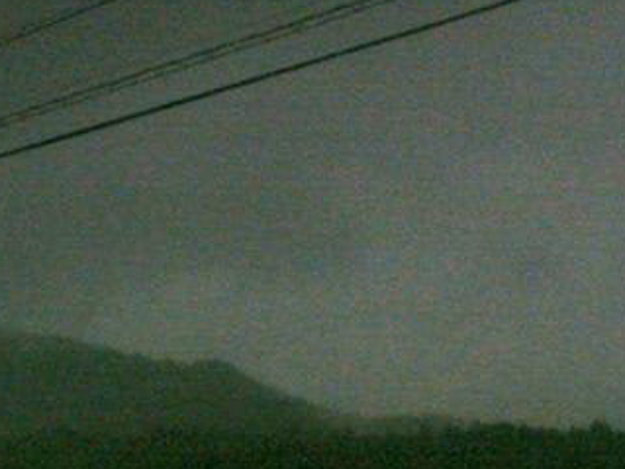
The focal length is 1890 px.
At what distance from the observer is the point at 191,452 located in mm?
74782

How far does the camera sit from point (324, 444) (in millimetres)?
72288

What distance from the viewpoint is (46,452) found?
79.6m

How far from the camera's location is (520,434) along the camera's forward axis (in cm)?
6663

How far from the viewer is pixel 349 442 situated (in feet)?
236

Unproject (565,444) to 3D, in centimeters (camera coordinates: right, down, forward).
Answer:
(859, 713, 6410)

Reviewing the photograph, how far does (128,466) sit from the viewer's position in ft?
244

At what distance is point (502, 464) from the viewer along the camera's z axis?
208 ft

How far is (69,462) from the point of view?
251 feet

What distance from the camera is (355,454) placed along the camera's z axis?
69.1 m
